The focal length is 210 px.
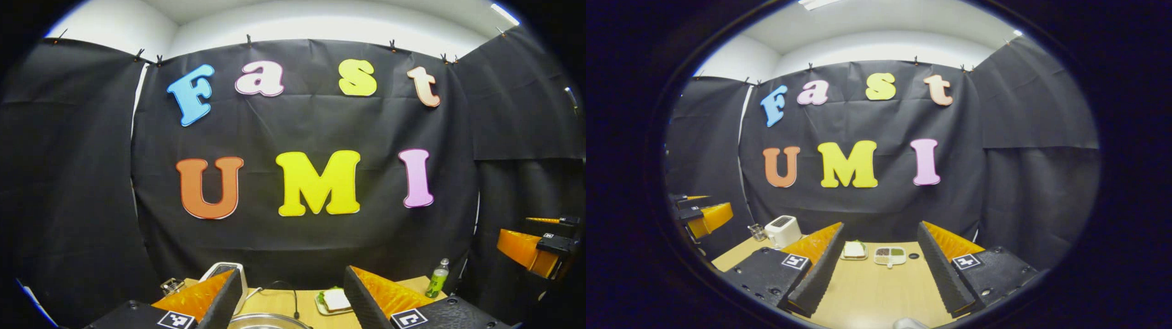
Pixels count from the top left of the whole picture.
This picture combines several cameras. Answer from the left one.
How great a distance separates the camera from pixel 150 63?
80.6cm

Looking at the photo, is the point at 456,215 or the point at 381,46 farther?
the point at 381,46

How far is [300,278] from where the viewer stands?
0.758m

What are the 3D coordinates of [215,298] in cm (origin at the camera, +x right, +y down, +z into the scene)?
(-4.5, 8.4, 8.4)

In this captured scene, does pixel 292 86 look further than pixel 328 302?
Yes

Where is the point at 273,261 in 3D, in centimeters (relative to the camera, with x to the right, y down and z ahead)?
(-8.6, 46.9, 76.9)

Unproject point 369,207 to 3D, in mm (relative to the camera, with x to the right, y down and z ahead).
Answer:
(324, 203, 792)

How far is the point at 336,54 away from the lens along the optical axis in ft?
2.804

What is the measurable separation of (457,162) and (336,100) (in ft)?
2.277

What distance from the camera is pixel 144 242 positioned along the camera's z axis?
29.17 inches

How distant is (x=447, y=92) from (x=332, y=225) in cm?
101.2

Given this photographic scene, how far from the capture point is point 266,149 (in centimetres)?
82.8

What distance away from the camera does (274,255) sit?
0.774 metres

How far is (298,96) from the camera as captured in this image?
84.8 centimetres

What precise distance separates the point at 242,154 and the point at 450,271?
1.145 m

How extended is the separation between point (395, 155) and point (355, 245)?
1.584 ft

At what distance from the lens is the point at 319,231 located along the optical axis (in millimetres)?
789

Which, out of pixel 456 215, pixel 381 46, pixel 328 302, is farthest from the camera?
pixel 381 46

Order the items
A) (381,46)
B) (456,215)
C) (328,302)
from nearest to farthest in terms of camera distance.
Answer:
(328,302) → (456,215) → (381,46)

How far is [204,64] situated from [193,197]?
2.477 feet

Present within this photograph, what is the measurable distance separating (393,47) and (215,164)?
45.77 inches

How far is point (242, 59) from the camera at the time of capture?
0.869 metres
